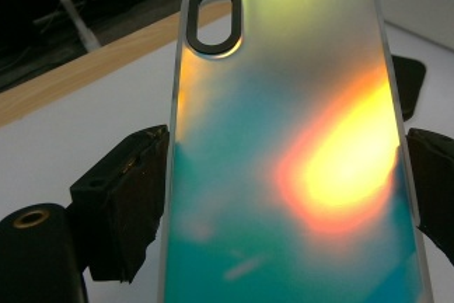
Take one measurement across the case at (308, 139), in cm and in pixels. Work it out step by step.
Actual size ≈ 6.3 cm
Edge pixels: (171, 139), (404, 139)
Size in the image = 404 - 171 = 233 px
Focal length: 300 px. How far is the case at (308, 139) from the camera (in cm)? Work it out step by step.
Depth = focal length × actual size / size in the image = 300 × 6.3 / 233 = 8.1 cm
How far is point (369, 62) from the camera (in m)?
0.09
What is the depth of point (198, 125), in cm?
8.4
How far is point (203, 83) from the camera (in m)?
0.09
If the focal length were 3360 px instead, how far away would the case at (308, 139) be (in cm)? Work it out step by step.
Depth = focal length × actual size / size in the image = 3360 × 6.3 / 233 = 90.8 cm
